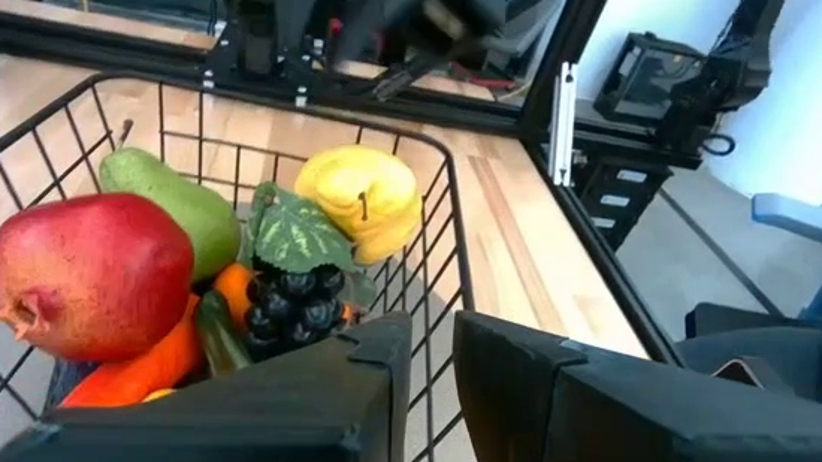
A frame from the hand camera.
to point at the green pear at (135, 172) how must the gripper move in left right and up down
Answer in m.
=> left: 0.151m; up: 0.006m
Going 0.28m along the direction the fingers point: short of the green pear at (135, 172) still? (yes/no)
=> no
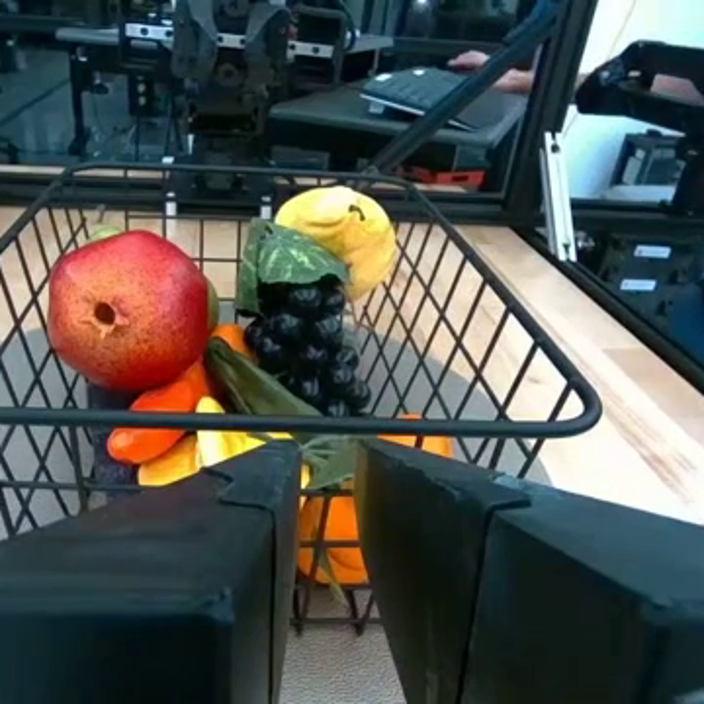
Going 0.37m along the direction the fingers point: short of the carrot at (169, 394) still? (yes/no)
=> no
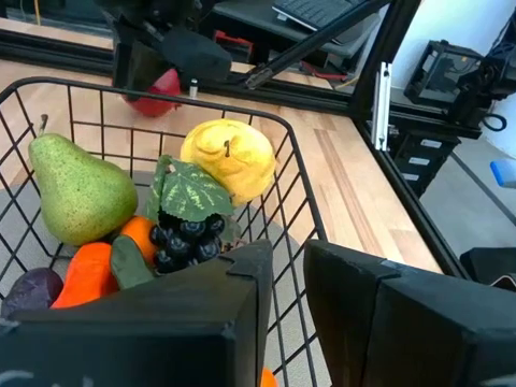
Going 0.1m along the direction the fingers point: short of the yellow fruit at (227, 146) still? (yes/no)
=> yes
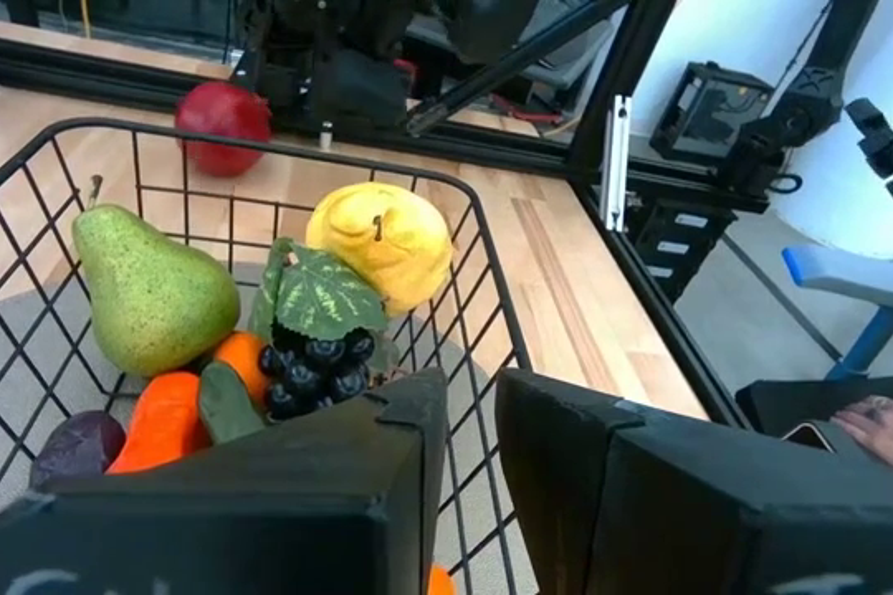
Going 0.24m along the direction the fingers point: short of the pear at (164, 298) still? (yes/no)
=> no
